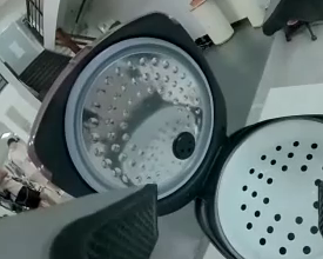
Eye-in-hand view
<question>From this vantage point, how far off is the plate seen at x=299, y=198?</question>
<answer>Estimated at 209 millimetres.</answer>
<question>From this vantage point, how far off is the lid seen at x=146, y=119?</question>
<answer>Estimated at 259 millimetres.</answer>
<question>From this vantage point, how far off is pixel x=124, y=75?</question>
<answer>Estimated at 226 millimetres.</answer>
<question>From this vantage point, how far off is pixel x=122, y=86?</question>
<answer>Estimated at 229 millimetres.</answer>
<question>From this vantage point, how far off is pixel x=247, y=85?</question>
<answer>Estimated at 1450 millimetres.</answer>
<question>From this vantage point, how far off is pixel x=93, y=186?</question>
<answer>Estimated at 220 millimetres.</answer>
